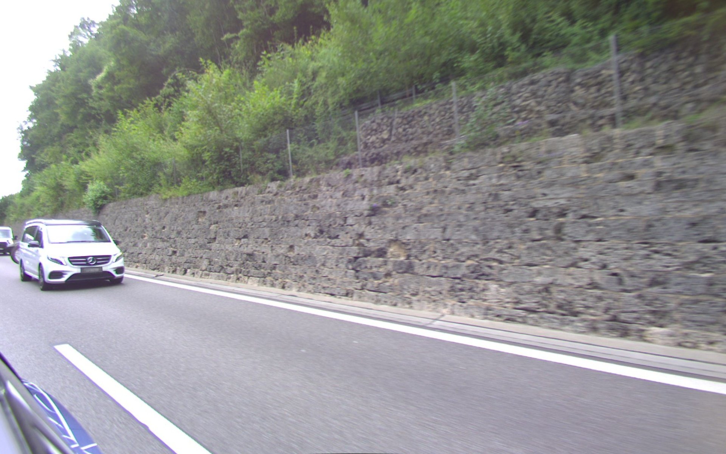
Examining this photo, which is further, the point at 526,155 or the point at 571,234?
the point at 526,155

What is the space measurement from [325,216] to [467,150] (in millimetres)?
3572

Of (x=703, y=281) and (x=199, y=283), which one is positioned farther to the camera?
(x=199, y=283)

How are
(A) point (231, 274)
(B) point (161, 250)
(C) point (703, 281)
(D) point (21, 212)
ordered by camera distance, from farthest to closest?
(D) point (21, 212) > (B) point (161, 250) > (A) point (231, 274) > (C) point (703, 281)

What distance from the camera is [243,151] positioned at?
1236cm

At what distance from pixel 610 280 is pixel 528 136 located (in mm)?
2678

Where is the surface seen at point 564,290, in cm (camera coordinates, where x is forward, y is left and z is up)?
(520, -286, -87)

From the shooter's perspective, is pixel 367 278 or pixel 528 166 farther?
pixel 367 278

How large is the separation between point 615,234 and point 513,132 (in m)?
2.51

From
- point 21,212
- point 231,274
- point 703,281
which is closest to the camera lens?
point 703,281

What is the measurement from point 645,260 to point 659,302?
1.68 feet

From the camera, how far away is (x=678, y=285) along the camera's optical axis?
14.5 feet

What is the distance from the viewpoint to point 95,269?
39.4 feet

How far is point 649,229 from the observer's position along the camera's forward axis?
15.7ft

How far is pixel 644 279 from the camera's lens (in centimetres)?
467

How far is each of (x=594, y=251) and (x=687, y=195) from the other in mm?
1184

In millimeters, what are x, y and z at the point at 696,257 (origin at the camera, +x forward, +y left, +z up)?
(4425, -3973, -358)

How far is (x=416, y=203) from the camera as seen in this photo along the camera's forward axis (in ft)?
23.7

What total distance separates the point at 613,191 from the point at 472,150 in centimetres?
231

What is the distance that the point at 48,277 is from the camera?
11.4 meters

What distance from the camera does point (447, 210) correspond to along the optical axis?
6.79m

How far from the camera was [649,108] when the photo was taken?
5.63m

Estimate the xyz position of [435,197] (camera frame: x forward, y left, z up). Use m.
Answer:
(6.98, -1.43, 0.51)
